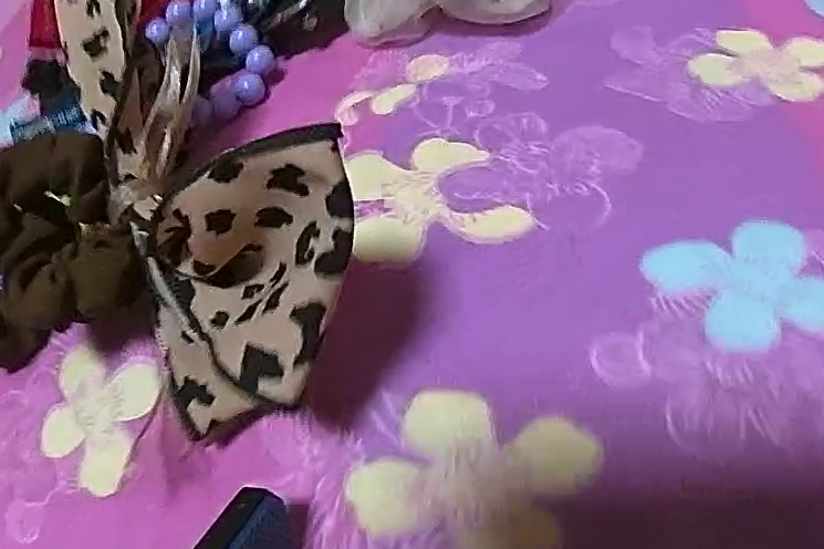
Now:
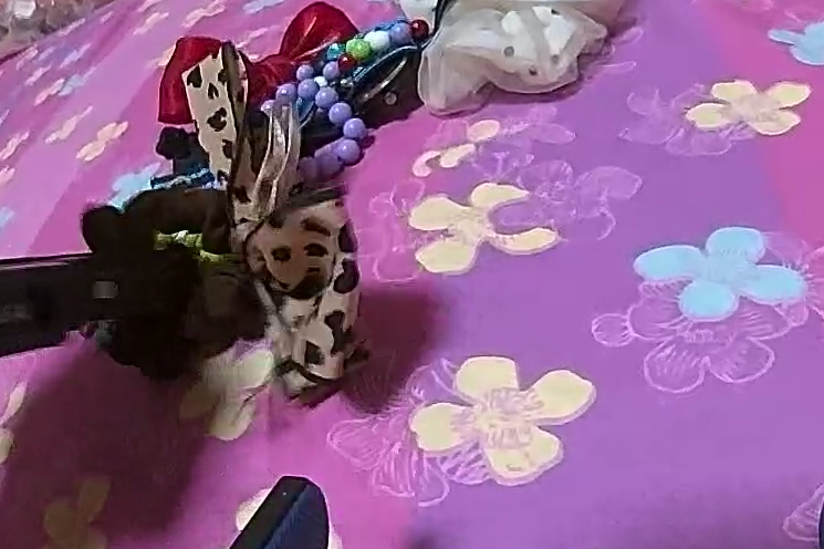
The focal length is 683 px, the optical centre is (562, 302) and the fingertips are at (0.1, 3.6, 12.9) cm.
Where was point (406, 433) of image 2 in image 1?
[340, 503]
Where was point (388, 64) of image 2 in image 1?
out of view
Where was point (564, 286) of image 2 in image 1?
[548, 292]
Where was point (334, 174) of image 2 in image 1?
[231, 118]
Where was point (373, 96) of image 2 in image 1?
[287, 19]
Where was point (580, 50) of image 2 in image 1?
out of view
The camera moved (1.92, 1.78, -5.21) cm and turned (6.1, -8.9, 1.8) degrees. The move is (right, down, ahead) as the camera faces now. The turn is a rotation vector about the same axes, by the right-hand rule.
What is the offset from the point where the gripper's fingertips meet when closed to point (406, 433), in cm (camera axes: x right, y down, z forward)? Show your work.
In image 1: (340, 503)
Lens distortion: large, but it has little effect on this depth
With the camera's turn undone = (340, 503) rotated by (-6.1, 8.9, -1.8) degrees = (454, 581)
Parallax in y = 581 − 433 = 148 px
Pixels from centre = 581 − 302 = 279 px
Depth = (focal length × move down − pixels from centre × move ahead) / parallax = (683 × 1.78 − 279 × (-5.21)) / 148 = (1215.74 − (-1453.59)) / 148 = 2669.33 / 148 = 18.0 cm
Right of the camera ≈ -4.3 cm
Down from the camera ≈ 3.5 cm
From the fingertips = (right, down, depth) − fingertips = (-4.3, 3.5, 18.0) − (0.1, 3.6, 12.9) = (-4.4, -0.1, 5.1) cm
Between the fingers? no
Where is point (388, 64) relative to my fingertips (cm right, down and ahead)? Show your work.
In image 1: out of view, so can't triangulate
Depth ≈ 26.9 cm
Right of the camera ≈ -7.3 cm
Down from the camera ≈ -10.0 cm
From the fingertips = (right, down, depth) − fingertips = (-7.3, -10.0, 26.9) − (0.1, 3.6, 12.9) = (-7.4, -13.6, 14.0) cm
Between the fingers? no
